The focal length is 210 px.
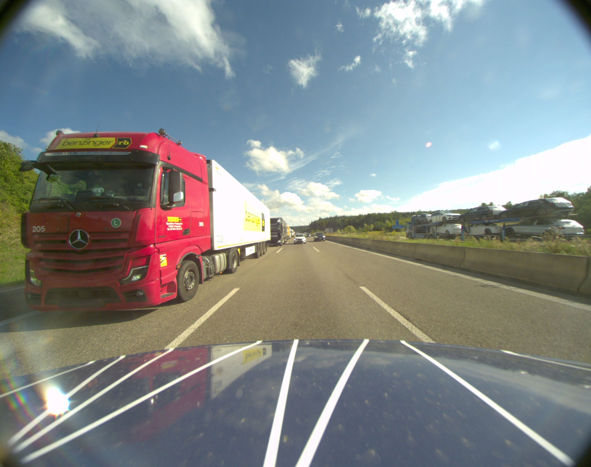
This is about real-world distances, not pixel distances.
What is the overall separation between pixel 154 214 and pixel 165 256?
88cm

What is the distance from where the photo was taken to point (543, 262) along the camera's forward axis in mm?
5687

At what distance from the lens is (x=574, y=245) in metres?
2.41

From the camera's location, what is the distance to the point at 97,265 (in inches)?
143

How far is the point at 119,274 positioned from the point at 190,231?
1.80m

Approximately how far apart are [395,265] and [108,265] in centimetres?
1036

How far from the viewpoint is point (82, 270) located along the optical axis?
3871mm

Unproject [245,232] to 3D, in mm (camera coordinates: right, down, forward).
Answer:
(-2559, -178, 10448)

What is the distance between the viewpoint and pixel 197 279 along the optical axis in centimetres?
562

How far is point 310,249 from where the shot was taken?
2084 centimetres

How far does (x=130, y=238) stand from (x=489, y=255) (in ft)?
34.1

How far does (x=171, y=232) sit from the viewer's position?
4442mm

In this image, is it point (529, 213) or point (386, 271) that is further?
point (529, 213)

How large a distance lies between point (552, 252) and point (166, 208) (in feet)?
32.6

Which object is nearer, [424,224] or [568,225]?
[568,225]

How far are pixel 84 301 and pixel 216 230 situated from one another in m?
3.53

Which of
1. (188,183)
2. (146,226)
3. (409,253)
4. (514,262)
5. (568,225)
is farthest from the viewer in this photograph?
(409,253)

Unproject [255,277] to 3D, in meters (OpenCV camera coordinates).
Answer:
(-1.63, 1.65, 8.17)

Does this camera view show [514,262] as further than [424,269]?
No

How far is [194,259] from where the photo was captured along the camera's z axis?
5.40 metres

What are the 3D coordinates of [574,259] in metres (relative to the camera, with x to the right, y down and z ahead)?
(3.26, 0.28, 2.44)

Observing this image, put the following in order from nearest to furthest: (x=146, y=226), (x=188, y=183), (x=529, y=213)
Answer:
(x=146, y=226) → (x=188, y=183) → (x=529, y=213)

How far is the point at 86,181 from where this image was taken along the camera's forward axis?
4.98 meters
